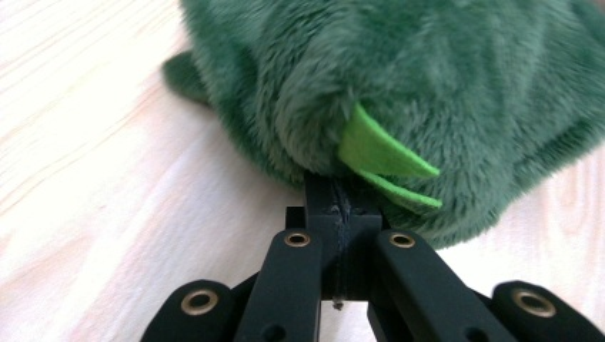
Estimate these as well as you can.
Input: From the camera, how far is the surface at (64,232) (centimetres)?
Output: Measured from the camera, the surface at (64,232) is 10.5 cm away.
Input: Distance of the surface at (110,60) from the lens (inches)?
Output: The camera is separated from the surface at (110,60) by 5.6 in.
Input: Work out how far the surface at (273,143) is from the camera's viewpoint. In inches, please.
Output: The z-distance from the camera to the surface at (273,143) is 3.6 in.
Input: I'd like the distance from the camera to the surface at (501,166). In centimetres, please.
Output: The distance from the camera to the surface at (501,166) is 7.9 cm.
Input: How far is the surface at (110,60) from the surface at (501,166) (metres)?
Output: A straight line from the surface at (110,60) to the surface at (501,166) would be 0.162 m long.
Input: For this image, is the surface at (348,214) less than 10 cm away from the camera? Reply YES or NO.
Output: YES
